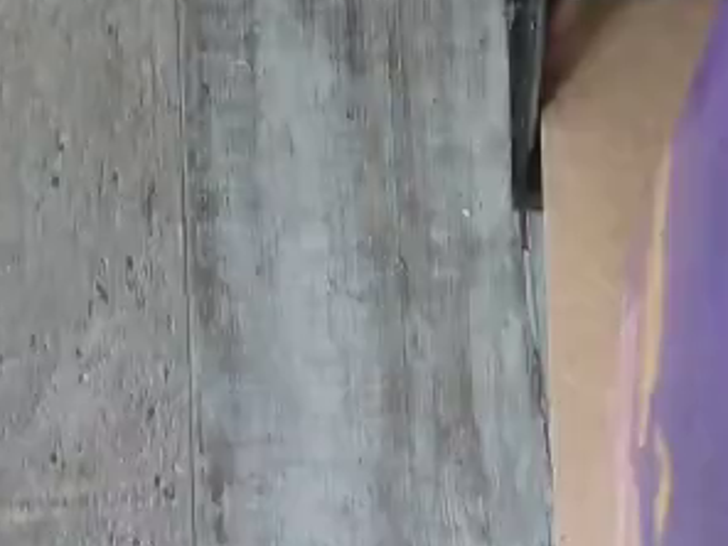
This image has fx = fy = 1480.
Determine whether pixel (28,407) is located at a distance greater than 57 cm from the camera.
No.
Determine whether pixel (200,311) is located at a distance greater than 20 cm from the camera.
Yes.
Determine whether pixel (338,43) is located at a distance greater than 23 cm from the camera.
Yes.
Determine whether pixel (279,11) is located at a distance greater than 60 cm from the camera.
No.
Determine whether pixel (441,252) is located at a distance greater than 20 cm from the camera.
Yes.
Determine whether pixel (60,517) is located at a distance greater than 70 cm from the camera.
No.
